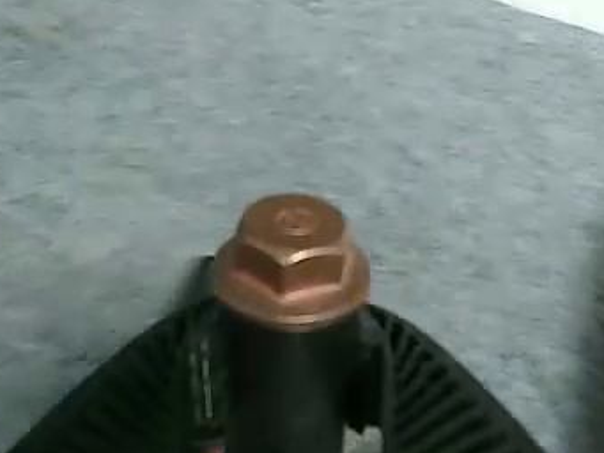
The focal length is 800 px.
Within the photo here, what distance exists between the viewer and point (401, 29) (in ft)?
1.351

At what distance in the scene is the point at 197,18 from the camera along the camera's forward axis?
402 mm

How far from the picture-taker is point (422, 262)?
0.287 meters

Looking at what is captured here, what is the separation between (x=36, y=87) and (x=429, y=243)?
0.182 m

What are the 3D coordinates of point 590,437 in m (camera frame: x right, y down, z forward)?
(0.086, 0.063, 0.240)

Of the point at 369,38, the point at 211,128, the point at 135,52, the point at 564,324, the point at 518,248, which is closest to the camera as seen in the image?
the point at 564,324

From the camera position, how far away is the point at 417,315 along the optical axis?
0.269 m

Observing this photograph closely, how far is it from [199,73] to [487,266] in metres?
0.162

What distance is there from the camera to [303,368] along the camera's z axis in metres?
0.110

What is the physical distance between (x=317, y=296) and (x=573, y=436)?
16.3cm

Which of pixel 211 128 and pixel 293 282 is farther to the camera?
pixel 211 128

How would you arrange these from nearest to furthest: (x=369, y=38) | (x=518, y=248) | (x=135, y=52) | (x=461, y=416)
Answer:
(x=461, y=416), (x=518, y=248), (x=135, y=52), (x=369, y=38)

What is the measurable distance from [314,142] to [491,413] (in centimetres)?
24.3

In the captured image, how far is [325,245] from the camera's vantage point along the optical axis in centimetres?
10.5

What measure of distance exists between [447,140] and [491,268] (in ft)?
0.251

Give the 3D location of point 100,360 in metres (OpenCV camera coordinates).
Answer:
(-0.060, 0.040, 0.247)

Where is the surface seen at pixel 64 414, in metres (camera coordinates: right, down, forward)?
(-0.027, 0.022, 0.096)

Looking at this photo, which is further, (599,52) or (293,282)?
(599,52)

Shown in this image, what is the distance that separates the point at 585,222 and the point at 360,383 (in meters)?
0.222

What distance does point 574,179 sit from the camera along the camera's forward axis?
33.1cm

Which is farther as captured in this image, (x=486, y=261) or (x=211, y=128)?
(x=211, y=128)

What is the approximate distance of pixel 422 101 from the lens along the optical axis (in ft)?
1.191

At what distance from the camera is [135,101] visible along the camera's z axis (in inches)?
13.57
